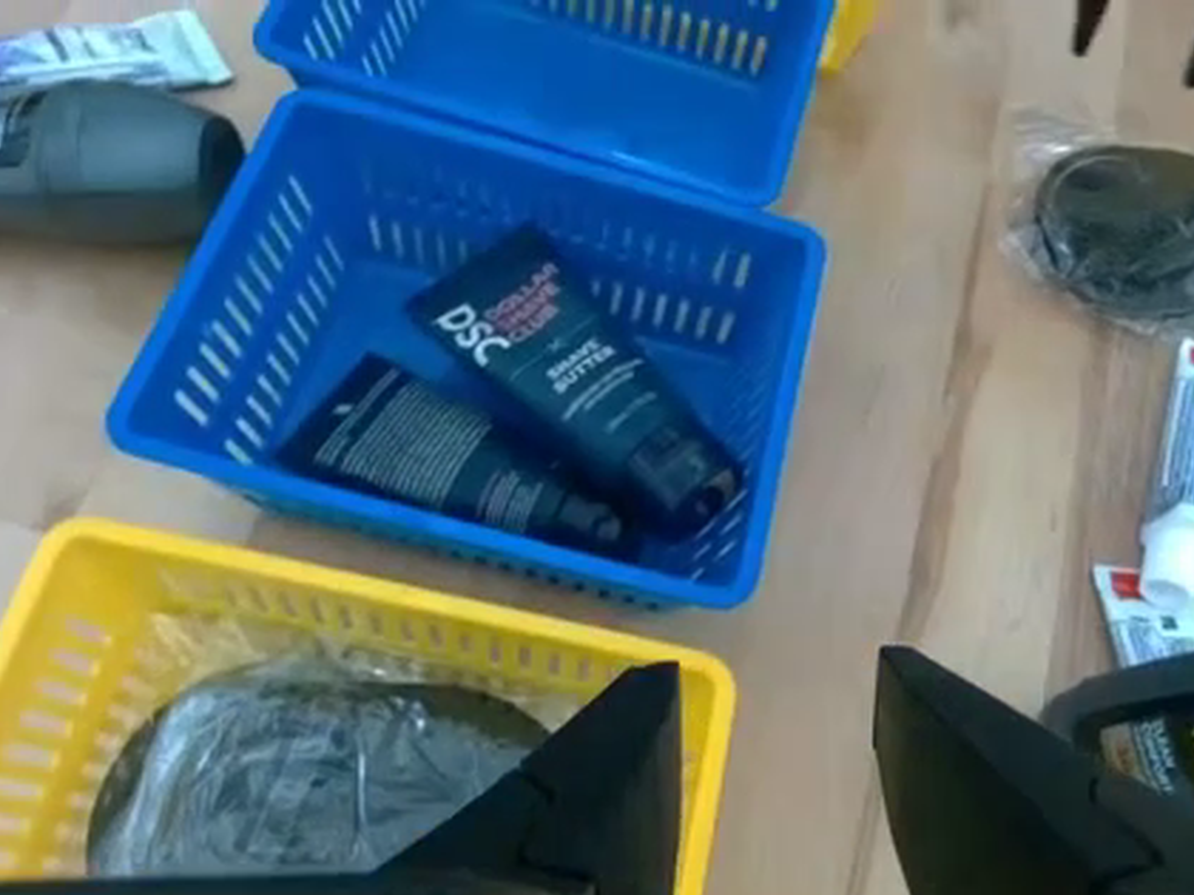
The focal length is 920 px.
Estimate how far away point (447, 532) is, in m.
0.205
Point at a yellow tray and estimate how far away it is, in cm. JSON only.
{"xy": [69, 691], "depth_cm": 20.0}
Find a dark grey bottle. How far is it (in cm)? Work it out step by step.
Pixel: (95, 160)
Endpoints: (44, 92), (44, 237)
Apparent size = 237 - 92 = 145 px
Real size ≈ 3.9 cm
Distance from the camera = focal length · real size / apparent size = 920 · 3.9 / 145 = 24.7 cm
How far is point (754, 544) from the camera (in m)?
0.215
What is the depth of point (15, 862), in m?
0.193
